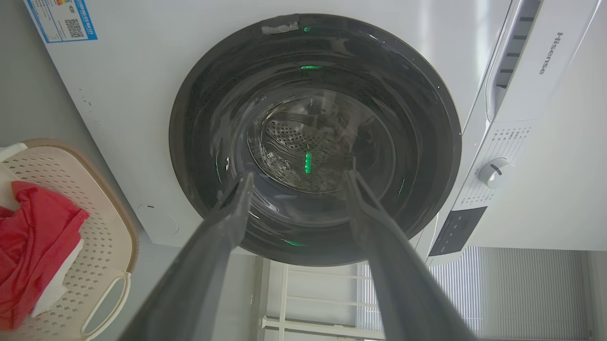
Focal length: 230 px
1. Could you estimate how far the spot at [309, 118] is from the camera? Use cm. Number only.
43
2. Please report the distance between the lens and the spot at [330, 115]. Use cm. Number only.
42
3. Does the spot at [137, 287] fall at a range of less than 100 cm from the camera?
yes
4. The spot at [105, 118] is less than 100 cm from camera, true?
yes
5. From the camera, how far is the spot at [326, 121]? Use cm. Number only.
43
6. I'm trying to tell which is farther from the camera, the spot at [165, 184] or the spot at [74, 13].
spot at [165, 184]
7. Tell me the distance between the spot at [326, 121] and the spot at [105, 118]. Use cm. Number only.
43
